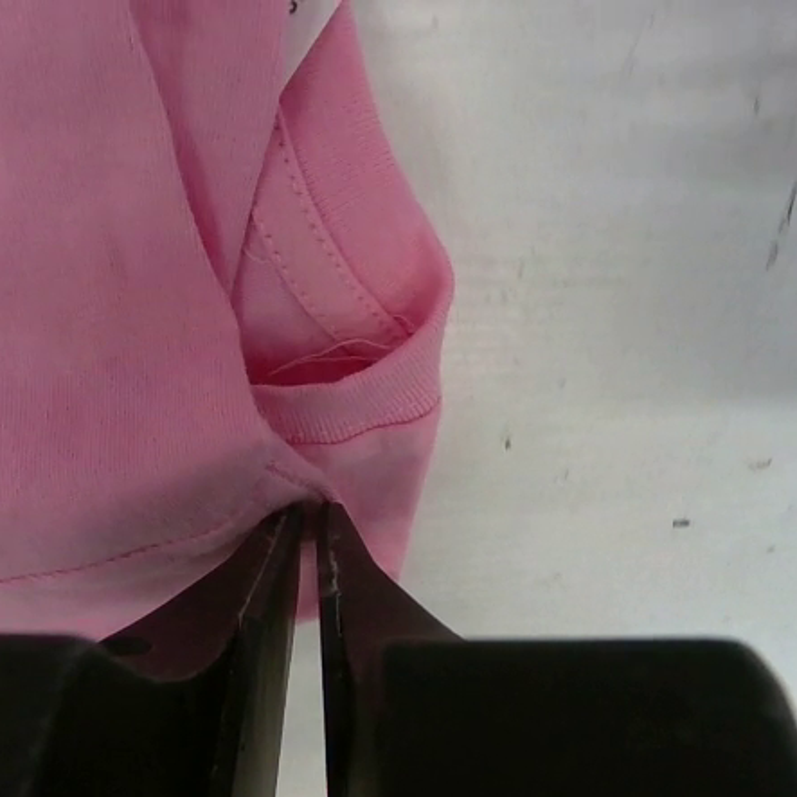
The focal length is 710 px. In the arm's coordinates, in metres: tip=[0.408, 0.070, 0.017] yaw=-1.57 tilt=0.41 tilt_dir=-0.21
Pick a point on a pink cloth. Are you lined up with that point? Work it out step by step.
Pink cloth: pixel (107, 292)
Spot straight below the gripper: (307, 520)
Offset right in the image ≈ -0.035 m
Offset up in the image ≈ 0.049 m
Image right, in the arm's axes = (cos(yaw), sin(yaw)) = (cos(-1.57), sin(-1.57)) = (0.001, -1.000)
Image up, in the arm's axes = (-sin(yaw), cos(yaw)) = (1.000, 0.001)
Move = offset right × image right + offset up × image up = -0.035 × (0.001, -1.000) + 0.049 × (1.000, 0.001) = (0.049, 0.035) m
Goal = tip + move = (0.408, 0.070) + (0.049, 0.035) = (0.457, 0.105) m
Length of the move = √(0.049² + 0.035²) = 0.060 m
Lined up (within 0.02 m)? 0.060 ≥ 0.02, so no
